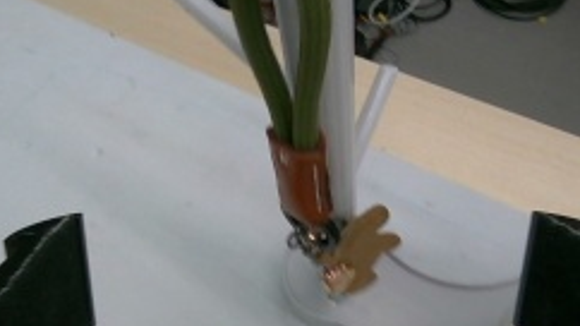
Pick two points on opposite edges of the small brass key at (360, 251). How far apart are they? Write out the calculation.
Actual size ≈ 4.3 cm
Opposite edges: (329, 290), (389, 216)
Size in the image = √((389 - 329)² + (290 - 216)²) = 95 px
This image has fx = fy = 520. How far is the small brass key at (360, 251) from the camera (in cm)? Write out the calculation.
Distance = focal length × actual size / size in the image = 520 × 4.3 / 95 = 23.5 cm
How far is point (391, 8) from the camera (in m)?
1.317
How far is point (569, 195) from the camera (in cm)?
30.1
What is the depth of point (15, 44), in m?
0.440
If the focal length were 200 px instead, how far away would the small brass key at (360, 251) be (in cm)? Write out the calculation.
Distance = focal length × actual size / size in the image = 200 × 4.3 / 95 = 9.1 cm
